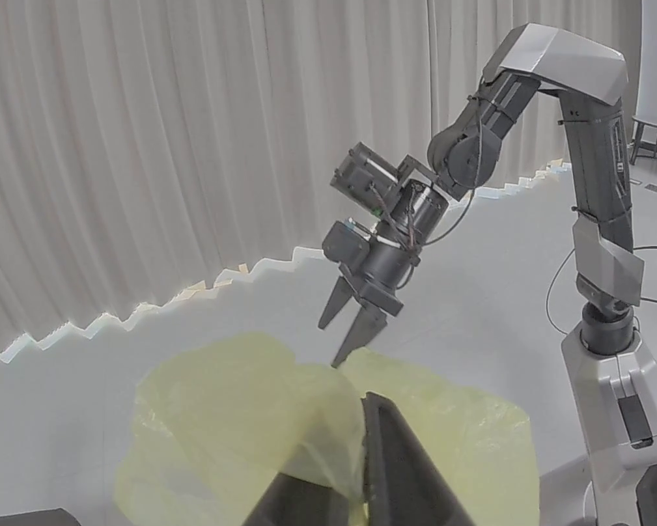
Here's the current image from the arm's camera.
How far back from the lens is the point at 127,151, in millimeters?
1085 millimeters
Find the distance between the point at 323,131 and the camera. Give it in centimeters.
134.6 centimeters
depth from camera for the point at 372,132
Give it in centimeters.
141.8 centimeters
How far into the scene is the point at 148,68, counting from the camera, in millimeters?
960 millimeters
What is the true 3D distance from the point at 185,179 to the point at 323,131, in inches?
23.4 inches
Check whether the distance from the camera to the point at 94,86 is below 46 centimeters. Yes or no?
no
